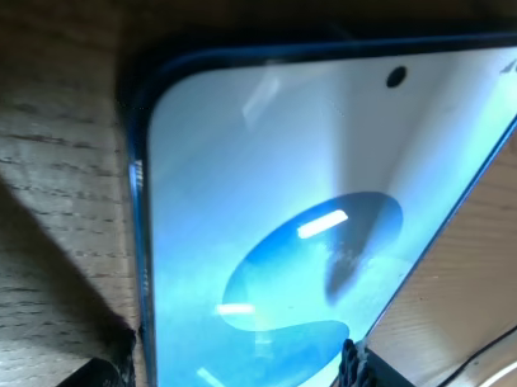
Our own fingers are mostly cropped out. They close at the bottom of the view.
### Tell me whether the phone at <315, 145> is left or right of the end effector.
right

